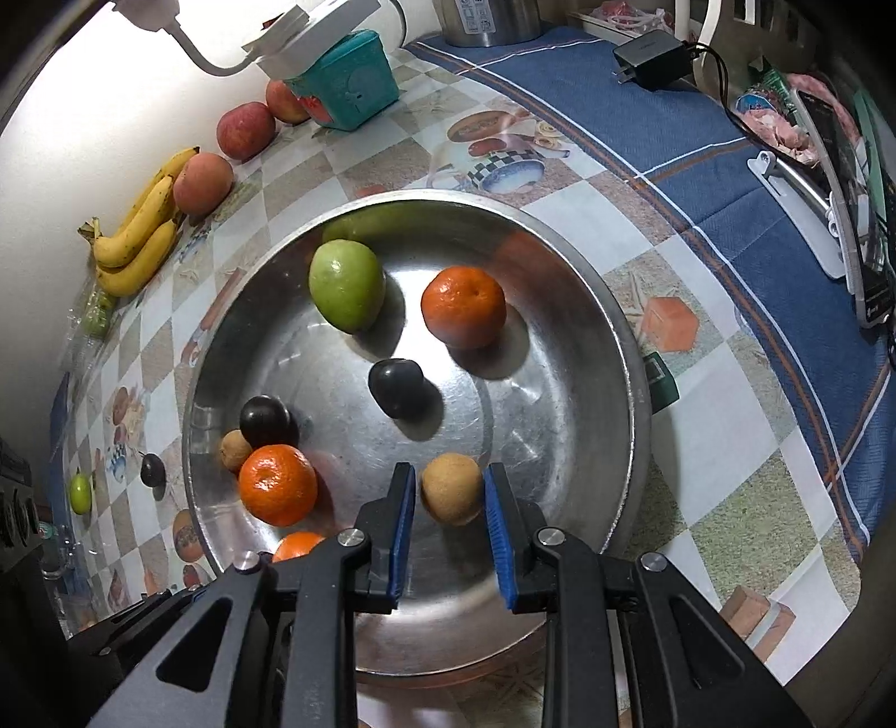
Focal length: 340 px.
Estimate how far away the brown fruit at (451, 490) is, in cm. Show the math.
Real size ≈ 2.6 cm
Opposite edges: (451, 452), (451, 525)
Size in the image = 525 − 452 = 73 px
Depth = focal length × real size / size in the image = 340 × 2.6 / 73 = 12.1 cm
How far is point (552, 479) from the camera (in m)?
0.136
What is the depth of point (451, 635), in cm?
11.7
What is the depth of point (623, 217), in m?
0.158
